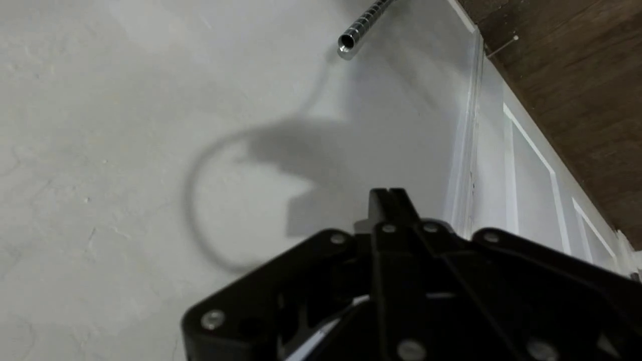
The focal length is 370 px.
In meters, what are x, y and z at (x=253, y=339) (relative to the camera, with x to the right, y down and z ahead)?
(-0.017, 0.038, 0.089)

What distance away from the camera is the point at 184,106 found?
306mm

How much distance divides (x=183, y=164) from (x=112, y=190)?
55 millimetres

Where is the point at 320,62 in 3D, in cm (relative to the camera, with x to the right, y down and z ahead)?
(-0.3, -15.9, 48.9)

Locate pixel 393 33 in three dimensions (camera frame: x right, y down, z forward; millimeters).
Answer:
(144, -301, 744)

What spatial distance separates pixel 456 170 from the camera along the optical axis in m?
0.653

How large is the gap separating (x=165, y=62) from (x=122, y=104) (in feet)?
0.200

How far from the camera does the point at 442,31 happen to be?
103.1 cm

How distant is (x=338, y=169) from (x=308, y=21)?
238 mm

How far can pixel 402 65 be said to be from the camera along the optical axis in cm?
69.9

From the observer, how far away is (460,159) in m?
0.690

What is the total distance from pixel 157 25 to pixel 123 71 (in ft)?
0.219

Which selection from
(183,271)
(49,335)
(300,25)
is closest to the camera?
(49,335)

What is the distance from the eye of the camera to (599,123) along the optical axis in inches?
53.30

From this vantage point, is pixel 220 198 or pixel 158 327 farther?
pixel 220 198

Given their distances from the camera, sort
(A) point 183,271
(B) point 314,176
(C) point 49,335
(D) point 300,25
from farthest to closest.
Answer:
(D) point 300,25, (B) point 314,176, (A) point 183,271, (C) point 49,335

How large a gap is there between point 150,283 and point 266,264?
160mm

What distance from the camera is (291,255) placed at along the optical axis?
11.2 cm

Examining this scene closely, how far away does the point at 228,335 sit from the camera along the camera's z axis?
83 mm

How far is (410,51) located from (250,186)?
58.5 cm

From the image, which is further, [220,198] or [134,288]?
[220,198]

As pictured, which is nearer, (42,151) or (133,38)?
(42,151)

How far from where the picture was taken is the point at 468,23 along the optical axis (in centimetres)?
130.4
